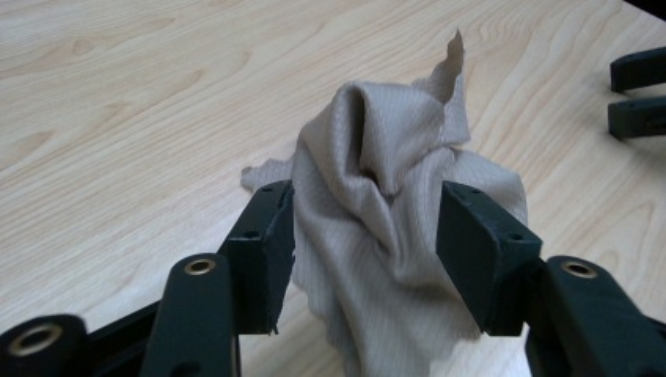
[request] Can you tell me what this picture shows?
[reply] A crumpled greyish-beige cloth with zigzag edges sits on a light wood-look surface between the black jaws of a gripper, with part of another dark object at the right edge.
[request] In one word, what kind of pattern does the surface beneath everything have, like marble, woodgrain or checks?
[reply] Woodgrain
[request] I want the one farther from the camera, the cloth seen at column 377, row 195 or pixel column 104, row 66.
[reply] pixel column 104, row 66
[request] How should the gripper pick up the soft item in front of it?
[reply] Pinch a raised fold gently, then lift.
